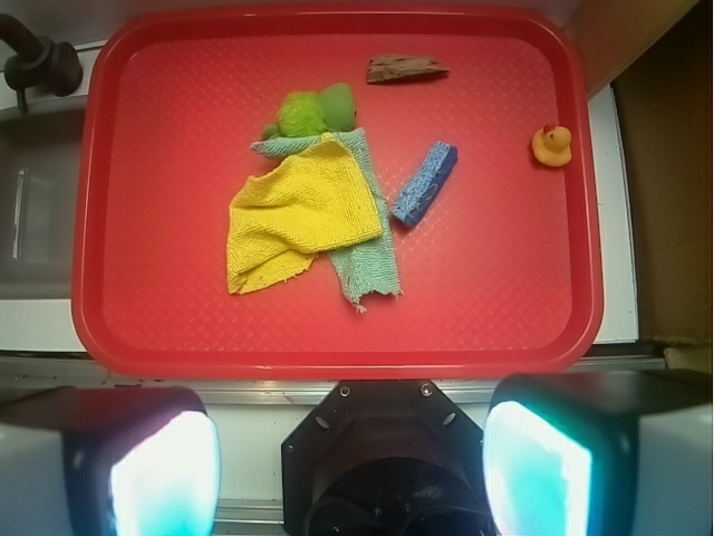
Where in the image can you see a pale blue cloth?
(369, 246)

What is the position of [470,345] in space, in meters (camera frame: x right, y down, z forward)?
(0.100, 0.055, 0.278)

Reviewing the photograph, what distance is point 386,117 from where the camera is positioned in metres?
0.295

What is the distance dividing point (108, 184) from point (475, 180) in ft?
0.976

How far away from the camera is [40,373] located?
29.2cm

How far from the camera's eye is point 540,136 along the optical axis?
28.1 cm

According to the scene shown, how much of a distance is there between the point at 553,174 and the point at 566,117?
0.049 m

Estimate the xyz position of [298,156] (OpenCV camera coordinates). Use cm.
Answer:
(-3.0, -8.6, 27.2)

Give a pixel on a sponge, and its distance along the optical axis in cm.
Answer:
[424,184], 26.8 cm

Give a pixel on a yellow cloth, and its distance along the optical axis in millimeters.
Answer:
(298, 211), 278 millimeters

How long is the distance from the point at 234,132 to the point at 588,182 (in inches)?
11.14

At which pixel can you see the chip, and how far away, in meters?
(406, 69), 0.288 meters

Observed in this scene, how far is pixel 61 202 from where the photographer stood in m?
0.301

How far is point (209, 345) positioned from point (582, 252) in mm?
297

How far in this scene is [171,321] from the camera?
0.927 feet

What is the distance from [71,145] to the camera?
11.98 inches

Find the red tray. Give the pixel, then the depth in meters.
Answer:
(335, 346), 0.279 meters

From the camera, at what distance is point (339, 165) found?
27.1cm

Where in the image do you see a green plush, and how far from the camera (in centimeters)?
(319,111), 27.5 centimeters

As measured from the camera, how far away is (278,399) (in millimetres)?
282
